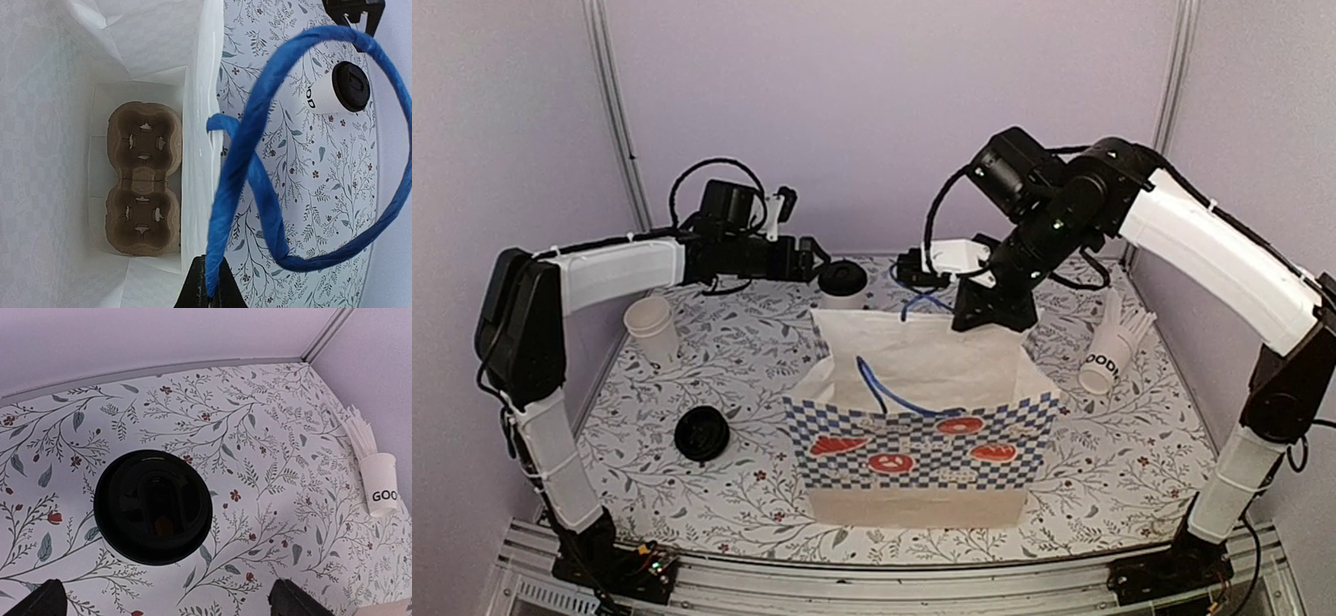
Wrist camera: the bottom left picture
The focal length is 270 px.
Input: Is the breadth of the lid at (152, 507) smaller than 0.05 meters? Reply YES or NO.
Output: NO
Input: Give me the range from the camera to the lid at (152, 507).
Output: around 0.178 meters
